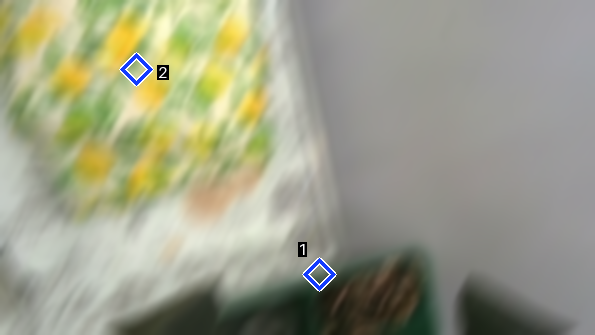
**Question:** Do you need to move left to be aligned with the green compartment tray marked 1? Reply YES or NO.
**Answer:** YES.

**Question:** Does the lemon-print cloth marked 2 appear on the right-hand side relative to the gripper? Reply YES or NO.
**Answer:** NO.

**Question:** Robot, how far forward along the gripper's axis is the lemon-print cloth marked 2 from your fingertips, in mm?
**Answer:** 222

